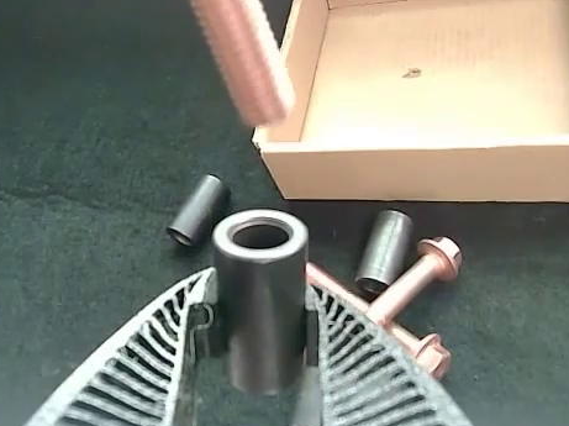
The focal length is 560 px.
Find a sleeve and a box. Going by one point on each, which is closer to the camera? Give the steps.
Sleeve: pixel (261, 310), depth ≈ 11.5 cm
Box: pixel (452, 172), depth ≈ 25.5 cm
Depths: 11.5 < 25.5
Closer: sleeve
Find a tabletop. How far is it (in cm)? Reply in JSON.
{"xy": [33, 157], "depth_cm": 38.4}
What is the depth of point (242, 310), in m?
0.116
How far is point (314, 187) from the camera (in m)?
0.288
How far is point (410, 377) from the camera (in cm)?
9.5
